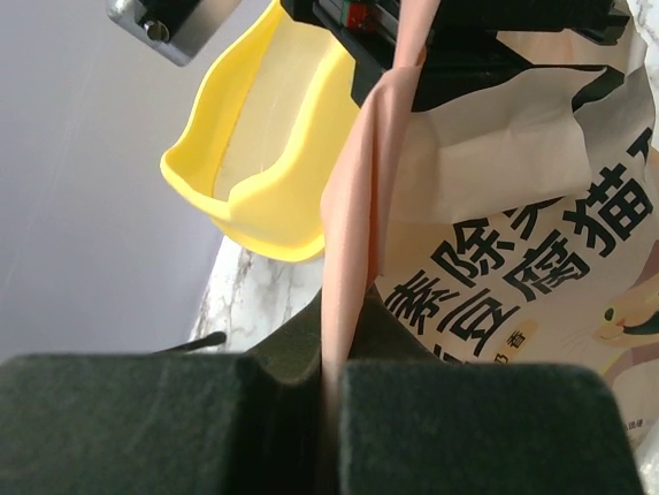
Input: Camera distance of the bag located at 545,238? Report lengths in cm. A rough figure will do.
Output: 17 cm
Input: For the next grasp on the bag located at 545,238, shift left or shift right?
Output: Right
